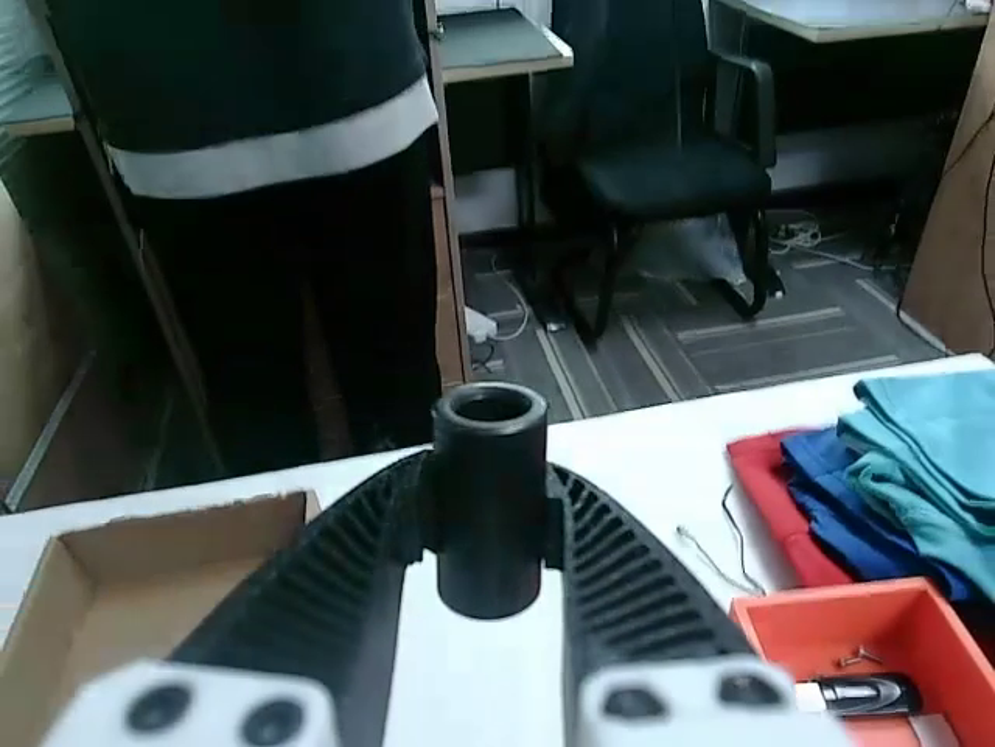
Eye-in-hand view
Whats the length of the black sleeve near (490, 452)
~4.9 cm.

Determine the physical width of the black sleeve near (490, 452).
~2.4 cm.

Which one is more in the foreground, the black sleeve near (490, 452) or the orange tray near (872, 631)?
The black sleeve.

